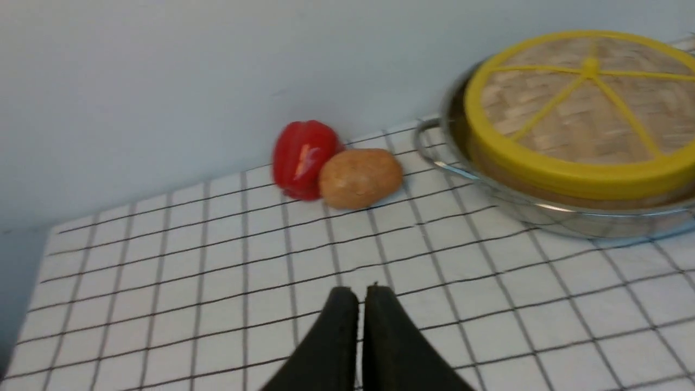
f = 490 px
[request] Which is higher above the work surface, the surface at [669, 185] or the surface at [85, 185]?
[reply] The surface at [669, 185]
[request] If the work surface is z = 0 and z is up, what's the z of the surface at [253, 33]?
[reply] Around 157 mm
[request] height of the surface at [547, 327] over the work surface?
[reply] Around 0 mm
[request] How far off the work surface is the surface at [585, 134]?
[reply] Around 96 mm
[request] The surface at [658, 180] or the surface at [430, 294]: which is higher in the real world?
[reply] The surface at [658, 180]
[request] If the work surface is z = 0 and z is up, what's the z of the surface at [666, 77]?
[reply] Around 102 mm
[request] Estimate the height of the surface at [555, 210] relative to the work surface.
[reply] Around 67 mm
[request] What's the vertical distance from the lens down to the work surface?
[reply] Around 376 mm
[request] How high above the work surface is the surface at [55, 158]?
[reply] Around 86 mm
